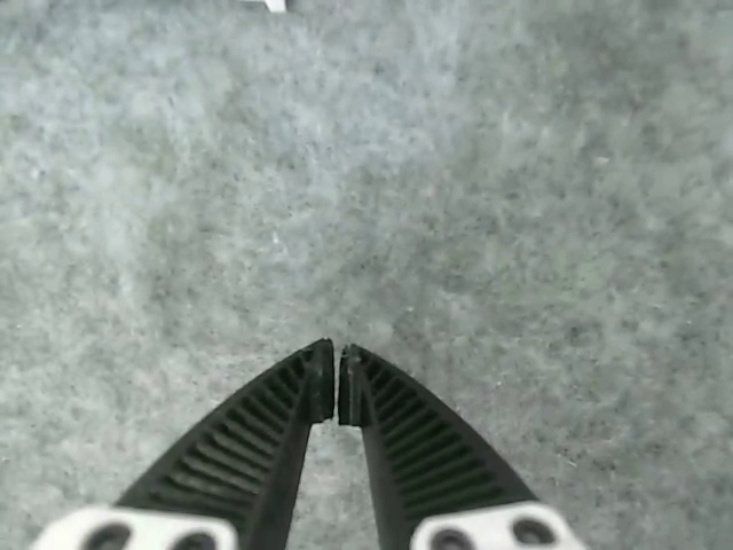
distance camera to the spot at (258, 472): 0.09 m
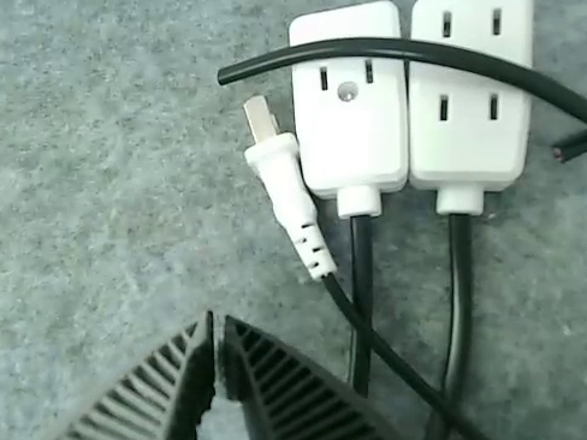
distance camera to the spot at (318, 153): 0.13 m
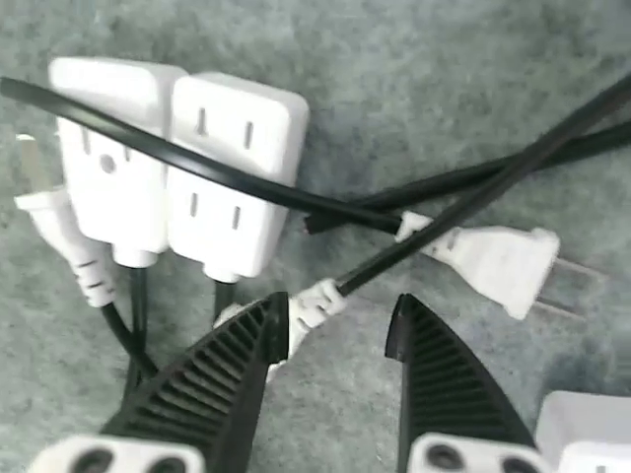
distance camera to the spot at (69, 65): 0.12 m
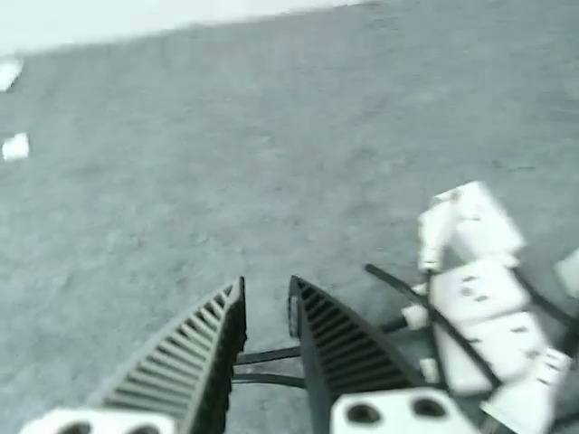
distance camera to the spot at (426, 199): 0.25 m
